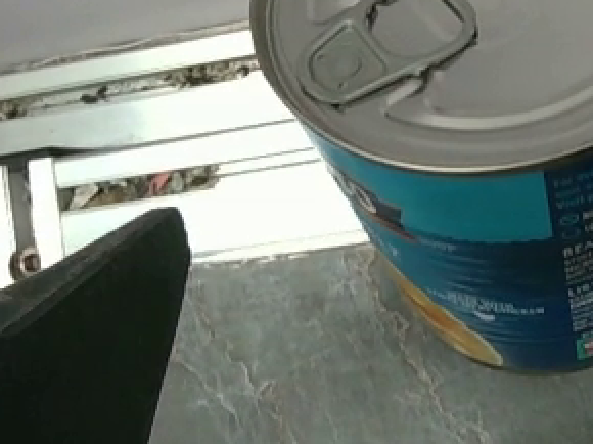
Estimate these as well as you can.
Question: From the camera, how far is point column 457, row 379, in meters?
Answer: 0.234 m, roughly.

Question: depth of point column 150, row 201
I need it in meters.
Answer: Roughly 0.275 m.

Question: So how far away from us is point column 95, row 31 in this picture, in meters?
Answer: Roughly 0.287 m.

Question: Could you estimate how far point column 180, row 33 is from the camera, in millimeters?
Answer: Its depth is about 300 mm.

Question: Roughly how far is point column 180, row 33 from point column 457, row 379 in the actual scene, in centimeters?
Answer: It's about 16.0 cm.

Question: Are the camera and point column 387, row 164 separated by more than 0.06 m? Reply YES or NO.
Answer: YES

